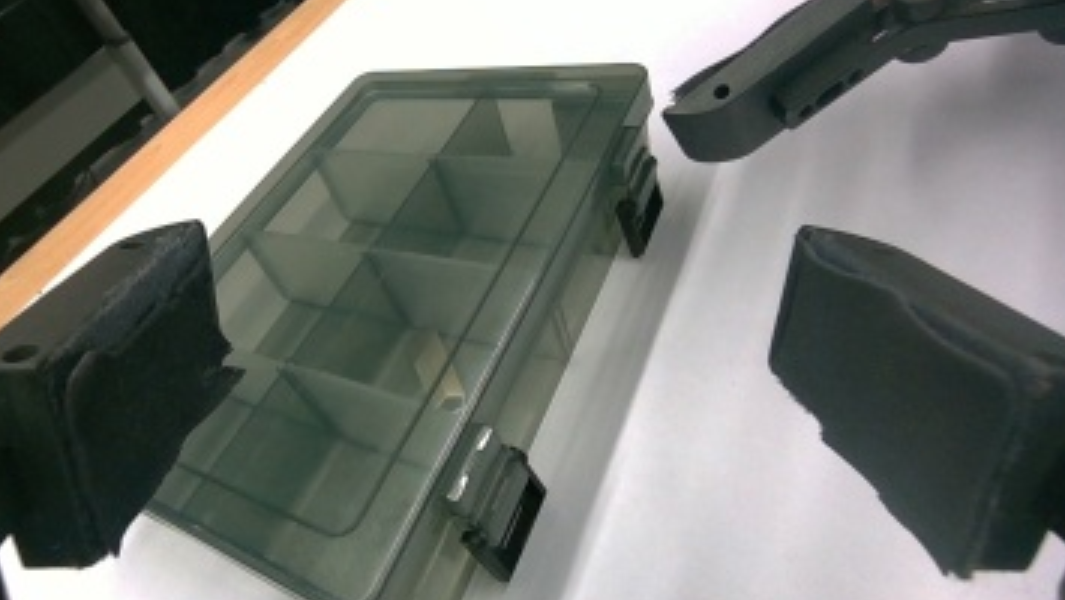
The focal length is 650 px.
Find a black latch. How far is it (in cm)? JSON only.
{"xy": [496, 493], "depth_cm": 15.7}
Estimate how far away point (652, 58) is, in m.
0.32
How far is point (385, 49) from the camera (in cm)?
42.6
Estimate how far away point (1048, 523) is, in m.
0.06
